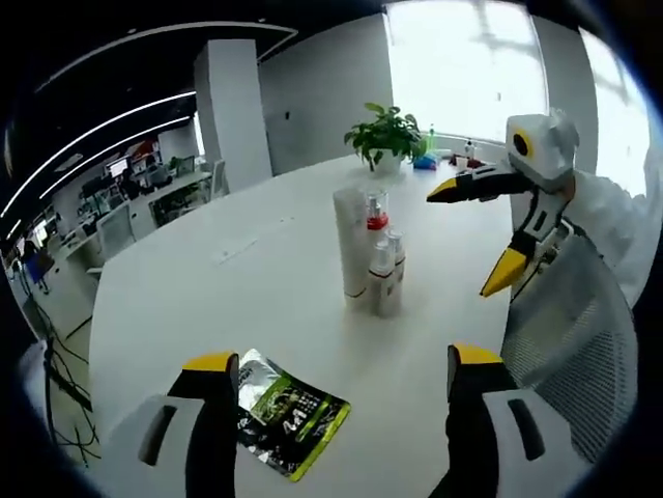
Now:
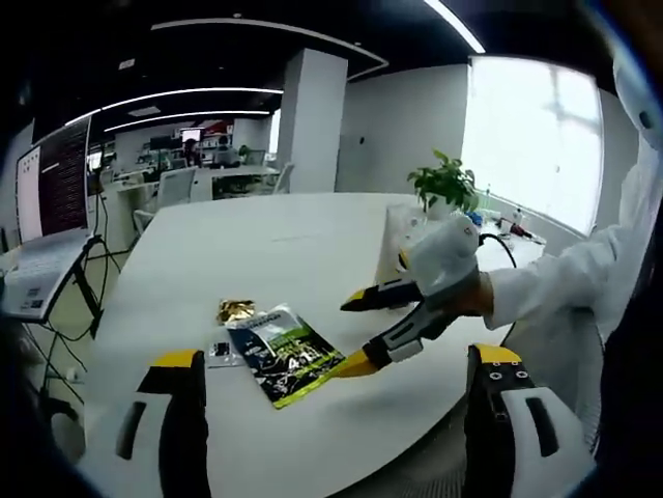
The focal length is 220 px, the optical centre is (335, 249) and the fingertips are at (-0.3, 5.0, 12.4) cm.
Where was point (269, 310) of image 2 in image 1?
[239, 366]
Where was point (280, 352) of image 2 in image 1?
[269, 417]
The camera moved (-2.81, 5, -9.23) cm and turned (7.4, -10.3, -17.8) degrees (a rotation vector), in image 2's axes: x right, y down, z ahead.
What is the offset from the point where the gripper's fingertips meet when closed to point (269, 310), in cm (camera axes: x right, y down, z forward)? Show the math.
In image 1: (239, 366)
Lens distortion: too large to triangulate
Estimated depth ~ 35.6 cm
Right of the camera ~ -11.4 cm
Down from the camera ~ 10.6 cm
Offset = (right, down, depth) - fingertips = (-11.4, 10.6, 35.6) - (-0.3, 5.0, 12.4) = (-11.1, 5.6, 23.2) cm
Would the fingertips close on that exact spot? no
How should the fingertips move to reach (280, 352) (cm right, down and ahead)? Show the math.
In image 1: (269, 417)
Lens distortion: too large to triangulate
Estimated depth ~ 27.6 cm
Right of the camera ~ -7.7 cm
Down from the camera ~ 14.4 cm
Offset = (right, down, depth) - fingertips = (-7.7, 14.4, 27.6) - (-0.3, 5.0, 12.4) = (-7.4, 9.4, 15.2) cm
Would the fingertips close on that exact spot? no
